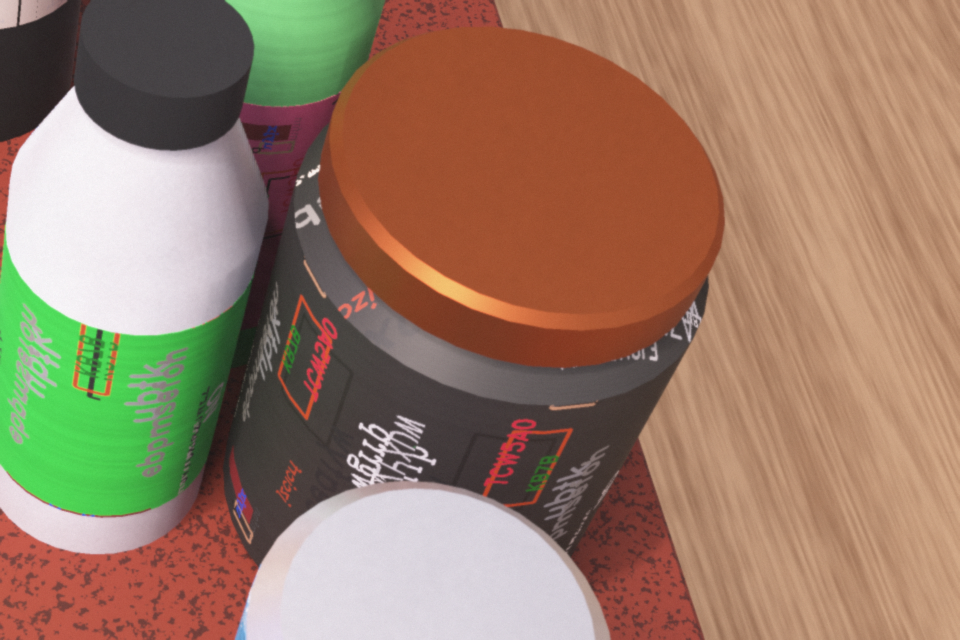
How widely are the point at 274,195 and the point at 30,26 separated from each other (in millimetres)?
92

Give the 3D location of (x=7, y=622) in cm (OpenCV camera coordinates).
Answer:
(-10.0, 6.4, 38.1)

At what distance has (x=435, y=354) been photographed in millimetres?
326

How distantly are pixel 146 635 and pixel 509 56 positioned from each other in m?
0.146

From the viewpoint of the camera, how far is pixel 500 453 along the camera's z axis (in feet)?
1.114

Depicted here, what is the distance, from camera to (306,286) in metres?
0.338

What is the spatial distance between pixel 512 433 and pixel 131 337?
0.242 feet

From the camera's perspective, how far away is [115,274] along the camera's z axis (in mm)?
326

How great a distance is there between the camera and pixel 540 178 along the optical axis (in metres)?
0.337

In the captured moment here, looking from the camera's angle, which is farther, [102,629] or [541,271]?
[102,629]

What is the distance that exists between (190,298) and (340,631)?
0.106 m

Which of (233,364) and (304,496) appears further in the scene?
(233,364)

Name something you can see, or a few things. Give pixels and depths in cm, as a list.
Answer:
- bottle [127,275]: 32.6 cm

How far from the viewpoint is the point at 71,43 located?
18.26 inches

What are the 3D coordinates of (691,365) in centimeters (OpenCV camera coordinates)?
(16.1, 3.5, 137.6)

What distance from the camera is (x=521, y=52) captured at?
358 mm

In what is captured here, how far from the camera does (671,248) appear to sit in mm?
334
